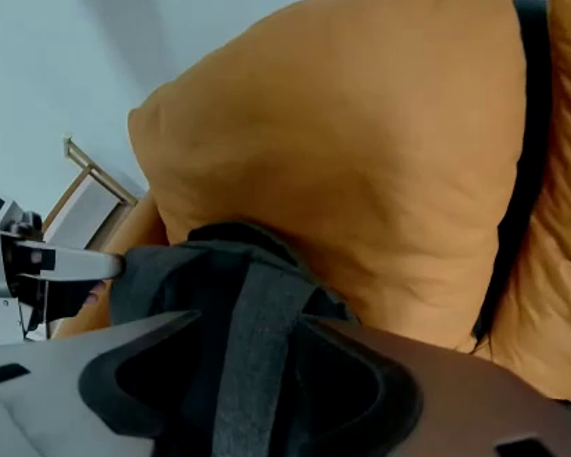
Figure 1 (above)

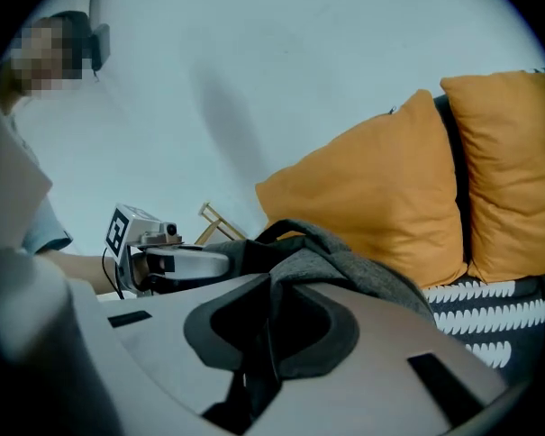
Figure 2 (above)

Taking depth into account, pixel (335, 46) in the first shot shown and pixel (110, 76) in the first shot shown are 59.3 cm apart.
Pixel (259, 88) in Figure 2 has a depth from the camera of 32.4 cm.
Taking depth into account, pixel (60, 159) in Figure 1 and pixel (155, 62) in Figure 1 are 80.5 cm apart.
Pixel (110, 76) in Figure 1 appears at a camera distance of 34.0 cm.
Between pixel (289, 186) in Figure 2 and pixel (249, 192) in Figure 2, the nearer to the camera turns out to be pixel (289, 186) in Figure 2.
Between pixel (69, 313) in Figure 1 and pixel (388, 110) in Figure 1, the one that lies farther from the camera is pixel (69, 313) in Figure 1.
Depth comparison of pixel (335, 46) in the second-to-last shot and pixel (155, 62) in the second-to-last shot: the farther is pixel (155, 62) in the second-to-last shot.
